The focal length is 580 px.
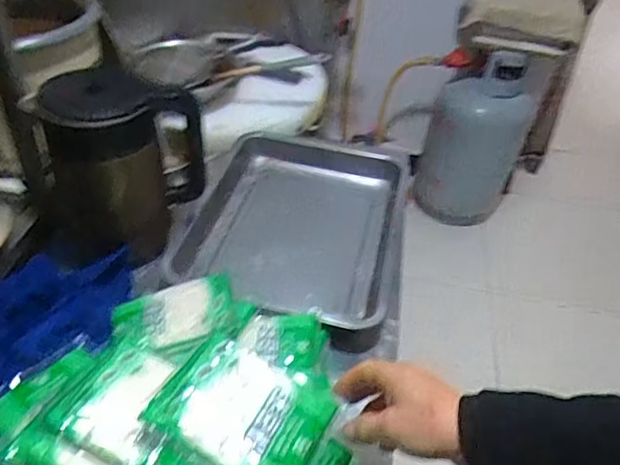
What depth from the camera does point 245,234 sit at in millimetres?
869

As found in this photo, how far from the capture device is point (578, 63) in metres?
2.117

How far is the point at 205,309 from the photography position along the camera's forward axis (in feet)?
2.158

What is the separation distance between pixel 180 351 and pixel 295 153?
0.502 meters

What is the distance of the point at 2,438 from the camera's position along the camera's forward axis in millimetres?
572

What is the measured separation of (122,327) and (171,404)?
6.20 inches

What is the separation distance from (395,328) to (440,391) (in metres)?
0.247

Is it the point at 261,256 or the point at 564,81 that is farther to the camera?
the point at 564,81

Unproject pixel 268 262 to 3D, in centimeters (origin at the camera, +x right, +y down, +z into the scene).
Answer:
(-6.1, 4.4, 84.1)

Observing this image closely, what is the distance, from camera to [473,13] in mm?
1732

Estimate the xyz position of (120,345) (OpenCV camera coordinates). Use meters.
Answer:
(-0.205, 0.122, 0.620)

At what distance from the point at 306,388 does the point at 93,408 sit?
20.5cm

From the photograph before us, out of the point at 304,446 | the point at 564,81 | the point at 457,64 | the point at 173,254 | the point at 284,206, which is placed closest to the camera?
the point at 304,446

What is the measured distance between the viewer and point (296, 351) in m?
0.635

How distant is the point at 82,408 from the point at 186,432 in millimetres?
112

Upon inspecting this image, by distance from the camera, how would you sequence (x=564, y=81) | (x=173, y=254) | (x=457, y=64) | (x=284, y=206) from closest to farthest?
(x=173, y=254) → (x=284, y=206) → (x=457, y=64) → (x=564, y=81)

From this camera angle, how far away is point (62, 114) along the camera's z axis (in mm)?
708

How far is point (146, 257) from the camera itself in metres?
0.803

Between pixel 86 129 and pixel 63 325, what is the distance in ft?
0.781

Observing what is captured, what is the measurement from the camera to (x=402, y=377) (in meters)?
0.515

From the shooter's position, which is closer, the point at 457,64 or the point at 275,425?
the point at 275,425

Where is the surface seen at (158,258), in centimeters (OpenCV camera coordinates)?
(-21.2, 3.7, 80.3)

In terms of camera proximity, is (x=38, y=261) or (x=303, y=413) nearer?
(x=303, y=413)
